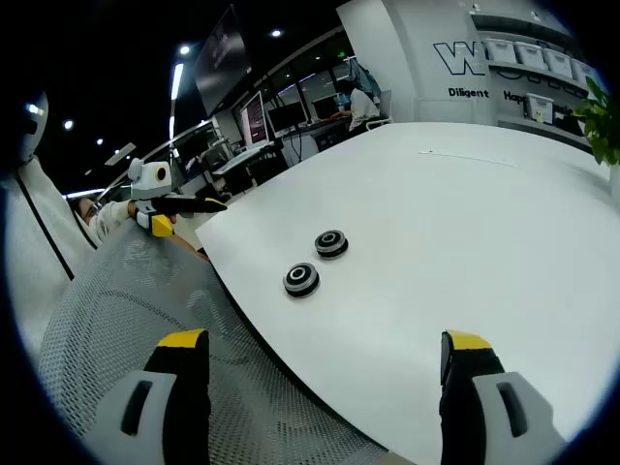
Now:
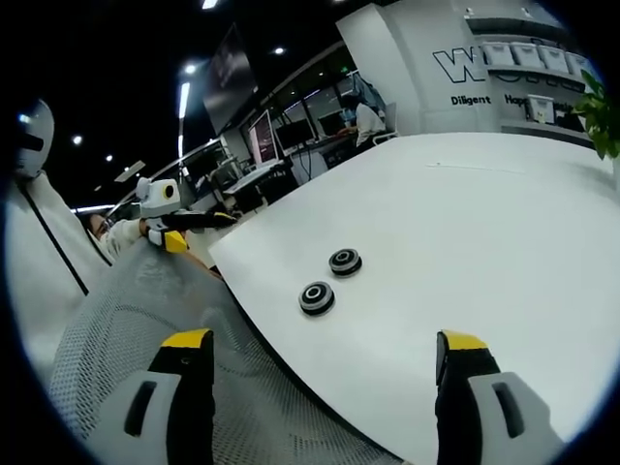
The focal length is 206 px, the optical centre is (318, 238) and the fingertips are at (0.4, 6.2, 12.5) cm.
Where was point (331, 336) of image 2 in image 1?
[316, 320]
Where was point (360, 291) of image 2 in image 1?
[346, 274]
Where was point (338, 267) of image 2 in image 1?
[324, 249]
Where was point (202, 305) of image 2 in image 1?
[189, 288]
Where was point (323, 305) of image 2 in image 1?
[307, 286]
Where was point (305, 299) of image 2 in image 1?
[289, 280]
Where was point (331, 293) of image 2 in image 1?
[316, 274]
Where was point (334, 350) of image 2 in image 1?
[319, 333]
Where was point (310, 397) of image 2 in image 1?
[296, 383]
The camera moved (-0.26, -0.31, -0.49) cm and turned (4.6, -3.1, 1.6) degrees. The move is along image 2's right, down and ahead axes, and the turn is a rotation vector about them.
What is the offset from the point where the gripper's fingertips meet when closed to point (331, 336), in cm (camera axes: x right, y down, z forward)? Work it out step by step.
In image 1: (316, 320)
Lens distortion: small
Corrected for the turn = (316, 320) rotated by (-4.6, 3.1, -1.6) degrees = (330, 340)
Shift in y = 340 - 336 = 4 px, too small to triangulate
Estimated depth ≈ 19.9 cm
Right of the camera ≈ 1.4 cm
Down from the camera ≈ 10.3 cm
From the fingertips = (right, down, depth) - fingertips = (1.4, 10.3, 19.9) - (0.4, 6.2, 12.5) = (1.0, 4.1, 7.4) cm
Between the fingers? no
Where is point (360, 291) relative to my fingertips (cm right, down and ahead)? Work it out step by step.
In image 1: (346, 274)
Lens distortion: small
Corrected for the turn = (346, 274) rotated by (-4.6, 3.1, -1.6) degrees = (359, 291)
Shift in x = 359 - 360 = -1 px, too small to triangulate
Estimated depth ≈ 23.9 cm
Right of the camera ≈ 5.1 cm
Down from the camera ≈ 6.4 cm
From the fingertips = (right, down, depth) - fingertips = (5.1, 6.4, 23.9) - (0.4, 6.2, 12.5) = (4.7, 0.2, 11.4) cm
Between the fingers? no
